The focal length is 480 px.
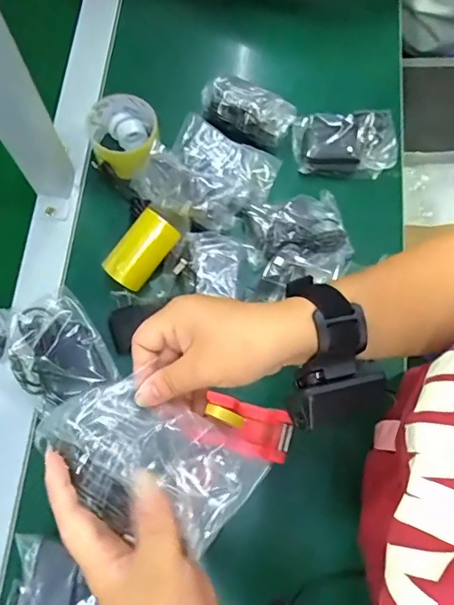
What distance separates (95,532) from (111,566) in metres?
0.020

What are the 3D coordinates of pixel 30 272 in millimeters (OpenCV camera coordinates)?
(-231, -35, 565)

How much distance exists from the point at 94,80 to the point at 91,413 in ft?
1.700

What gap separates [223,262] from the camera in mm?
544

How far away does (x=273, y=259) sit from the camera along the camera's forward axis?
548mm

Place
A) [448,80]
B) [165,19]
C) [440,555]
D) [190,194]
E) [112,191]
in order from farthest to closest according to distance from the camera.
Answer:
1. [448,80]
2. [165,19]
3. [112,191]
4. [190,194]
5. [440,555]

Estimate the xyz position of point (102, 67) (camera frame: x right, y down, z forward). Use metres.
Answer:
(-0.172, -0.326, 0.665)

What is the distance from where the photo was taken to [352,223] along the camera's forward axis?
2.398 feet

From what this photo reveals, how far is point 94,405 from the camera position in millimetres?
304

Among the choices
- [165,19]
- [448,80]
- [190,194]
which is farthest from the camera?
[448,80]

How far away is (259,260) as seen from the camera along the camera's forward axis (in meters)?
0.567

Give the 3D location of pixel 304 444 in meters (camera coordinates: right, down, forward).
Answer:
(0.095, 0.173, 0.586)

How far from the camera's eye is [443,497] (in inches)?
9.37

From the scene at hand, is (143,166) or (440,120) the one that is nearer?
(143,166)

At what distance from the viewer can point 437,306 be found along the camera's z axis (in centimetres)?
32.9

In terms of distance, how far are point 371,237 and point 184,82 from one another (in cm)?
38.0

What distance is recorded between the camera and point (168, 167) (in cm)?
55.0

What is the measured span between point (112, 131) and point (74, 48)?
152 millimetres

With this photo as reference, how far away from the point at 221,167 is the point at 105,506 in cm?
40.6

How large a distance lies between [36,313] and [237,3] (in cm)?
54.4

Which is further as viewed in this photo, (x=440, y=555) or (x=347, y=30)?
(x=347, y=30)

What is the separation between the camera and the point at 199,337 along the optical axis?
0.299 metres

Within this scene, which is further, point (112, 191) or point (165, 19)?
point (165, 19)
